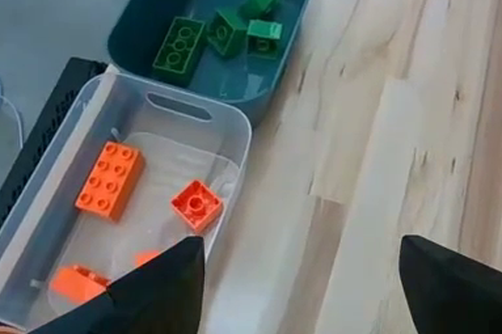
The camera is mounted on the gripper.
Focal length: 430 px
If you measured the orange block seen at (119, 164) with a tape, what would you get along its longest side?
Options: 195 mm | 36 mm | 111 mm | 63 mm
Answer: 63 mm
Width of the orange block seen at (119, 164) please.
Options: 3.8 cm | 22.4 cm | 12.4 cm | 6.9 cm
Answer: 3.8 cm
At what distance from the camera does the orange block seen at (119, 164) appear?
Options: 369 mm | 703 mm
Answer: 369 mm
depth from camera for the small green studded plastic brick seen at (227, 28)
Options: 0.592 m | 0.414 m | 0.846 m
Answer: 0.414 m
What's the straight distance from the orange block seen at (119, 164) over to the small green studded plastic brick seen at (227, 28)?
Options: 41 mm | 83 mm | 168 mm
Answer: 168 mm
